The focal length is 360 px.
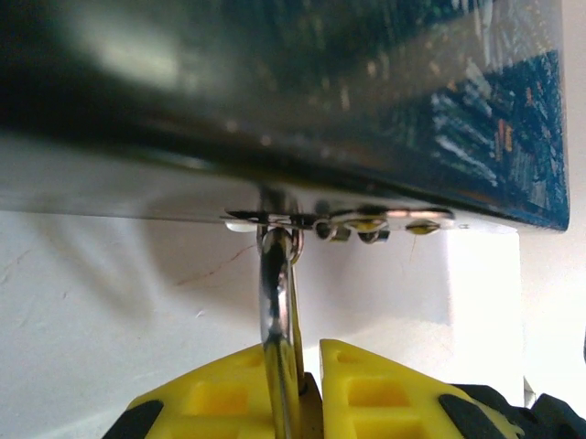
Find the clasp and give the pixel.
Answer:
[339, 222]

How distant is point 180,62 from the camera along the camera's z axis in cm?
3.6

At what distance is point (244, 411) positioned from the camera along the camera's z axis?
62 mm

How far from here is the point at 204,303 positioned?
0.374 ft

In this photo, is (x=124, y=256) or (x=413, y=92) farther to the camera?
(x=124, y=256)

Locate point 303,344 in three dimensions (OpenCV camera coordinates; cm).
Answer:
(0.4, 5.1, 14.7)

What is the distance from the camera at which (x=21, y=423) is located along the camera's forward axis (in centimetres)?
7.9

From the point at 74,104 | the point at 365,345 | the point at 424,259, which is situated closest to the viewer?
the point at 74,104

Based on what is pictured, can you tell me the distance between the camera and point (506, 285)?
1.351 feet

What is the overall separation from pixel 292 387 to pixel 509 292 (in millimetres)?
444

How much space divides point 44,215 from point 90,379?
0.042 m

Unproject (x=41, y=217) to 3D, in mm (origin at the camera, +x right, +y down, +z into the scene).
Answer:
(-58, 0, 82)

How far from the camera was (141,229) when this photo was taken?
99mm

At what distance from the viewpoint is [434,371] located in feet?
0.821

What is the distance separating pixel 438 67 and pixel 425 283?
19.8 cm

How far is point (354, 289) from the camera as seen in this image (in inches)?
6.96

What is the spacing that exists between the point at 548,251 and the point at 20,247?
610mm

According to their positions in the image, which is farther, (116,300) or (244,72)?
(116,300)
